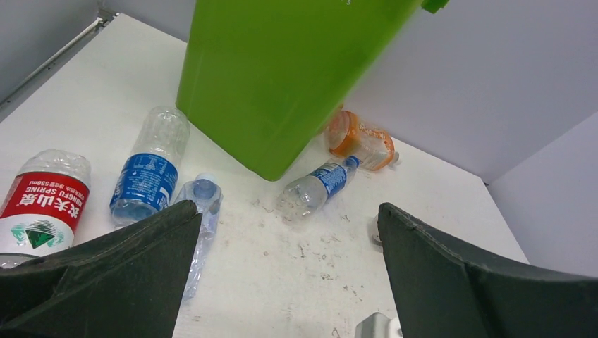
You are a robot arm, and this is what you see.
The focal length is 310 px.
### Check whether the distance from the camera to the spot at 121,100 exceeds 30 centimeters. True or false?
true

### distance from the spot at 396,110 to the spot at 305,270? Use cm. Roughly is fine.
They're about 54 centimeters apart.

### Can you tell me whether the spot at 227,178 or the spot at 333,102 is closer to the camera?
The spot at 333,102 is nearer.

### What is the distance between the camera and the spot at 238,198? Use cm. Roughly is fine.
About 48 centimeters from the camera.

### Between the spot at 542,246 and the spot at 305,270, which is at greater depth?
The spot at 542,246 is the farther one.

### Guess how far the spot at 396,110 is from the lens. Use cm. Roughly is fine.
It's about 82 centimeters away.

